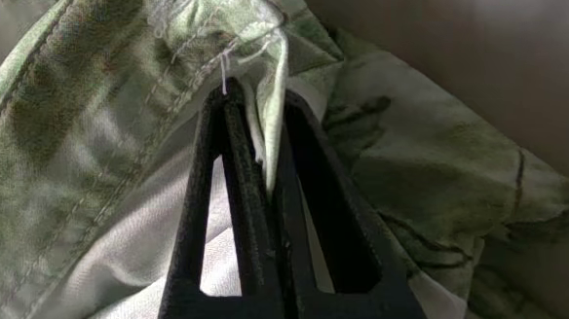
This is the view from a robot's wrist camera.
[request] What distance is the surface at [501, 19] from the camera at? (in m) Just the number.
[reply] 0.144
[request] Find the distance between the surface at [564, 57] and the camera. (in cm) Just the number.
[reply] 14.2
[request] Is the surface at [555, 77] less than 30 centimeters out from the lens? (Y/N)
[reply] Y
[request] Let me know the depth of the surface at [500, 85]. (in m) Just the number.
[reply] 0.151
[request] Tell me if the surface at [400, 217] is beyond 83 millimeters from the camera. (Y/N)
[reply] Y
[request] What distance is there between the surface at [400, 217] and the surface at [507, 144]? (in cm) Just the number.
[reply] 3.0
